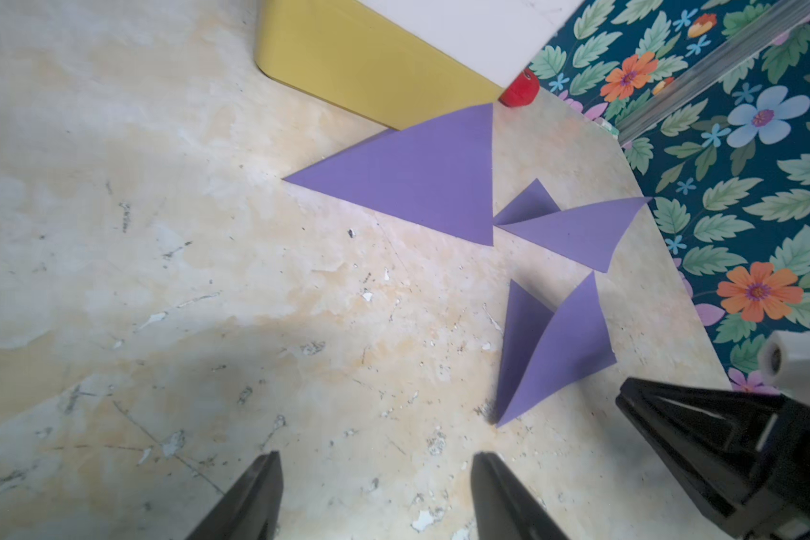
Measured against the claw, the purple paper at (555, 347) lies right.
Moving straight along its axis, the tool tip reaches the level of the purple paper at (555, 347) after 150mm.
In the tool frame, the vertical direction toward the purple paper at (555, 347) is down.
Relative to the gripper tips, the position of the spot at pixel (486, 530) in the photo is lower.
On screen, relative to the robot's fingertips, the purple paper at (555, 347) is higher.
